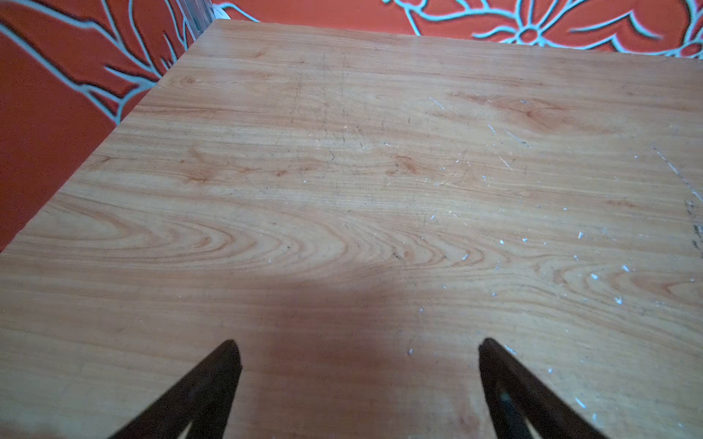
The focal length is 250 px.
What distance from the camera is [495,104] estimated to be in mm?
280

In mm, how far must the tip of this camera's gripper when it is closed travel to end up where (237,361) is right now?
46

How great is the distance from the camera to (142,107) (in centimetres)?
26.3

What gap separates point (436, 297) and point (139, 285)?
20.1 cm

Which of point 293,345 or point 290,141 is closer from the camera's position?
point 293,345

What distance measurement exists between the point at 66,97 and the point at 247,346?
30.8 cm

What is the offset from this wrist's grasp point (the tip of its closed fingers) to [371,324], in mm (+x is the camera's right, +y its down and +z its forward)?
(10, 16, 62)

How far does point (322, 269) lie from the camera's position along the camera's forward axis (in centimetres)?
17.5

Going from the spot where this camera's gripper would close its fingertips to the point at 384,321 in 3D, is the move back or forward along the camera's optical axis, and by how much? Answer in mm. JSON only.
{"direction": "forward", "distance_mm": 64}

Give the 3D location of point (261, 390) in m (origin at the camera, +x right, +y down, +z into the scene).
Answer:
(-0.054, 0.094, 0.137)

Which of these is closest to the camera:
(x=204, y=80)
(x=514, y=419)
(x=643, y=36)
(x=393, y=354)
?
(x=514, y=419)

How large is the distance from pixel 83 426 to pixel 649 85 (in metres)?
0.595

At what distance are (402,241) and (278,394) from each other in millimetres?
119

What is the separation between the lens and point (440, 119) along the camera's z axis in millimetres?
264

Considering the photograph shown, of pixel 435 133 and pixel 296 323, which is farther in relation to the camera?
pixel 435 133

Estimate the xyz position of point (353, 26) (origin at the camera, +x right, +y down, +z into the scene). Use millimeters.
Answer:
(-6, -272, 388)

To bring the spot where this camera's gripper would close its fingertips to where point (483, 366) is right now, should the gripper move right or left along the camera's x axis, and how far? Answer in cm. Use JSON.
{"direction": "right", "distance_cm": 4.8}

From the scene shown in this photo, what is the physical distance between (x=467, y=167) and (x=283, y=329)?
0.648 feet

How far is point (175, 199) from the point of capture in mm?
203

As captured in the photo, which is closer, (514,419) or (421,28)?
(514,419)

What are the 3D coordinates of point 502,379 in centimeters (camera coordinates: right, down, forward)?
(4.7, 5.1, 7.9)

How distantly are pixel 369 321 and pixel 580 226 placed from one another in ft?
0.605

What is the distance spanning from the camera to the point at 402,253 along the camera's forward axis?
7.18 inches

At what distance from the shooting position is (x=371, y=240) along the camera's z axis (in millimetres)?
188

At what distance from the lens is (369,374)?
0.467ft

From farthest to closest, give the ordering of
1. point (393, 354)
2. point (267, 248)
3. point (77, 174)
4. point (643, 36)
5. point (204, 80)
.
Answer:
point (643, 36) → point (204, 80) → point (77, 174) → point (267, 248) → point (393, 354)

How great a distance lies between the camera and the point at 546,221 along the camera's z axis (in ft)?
0.655
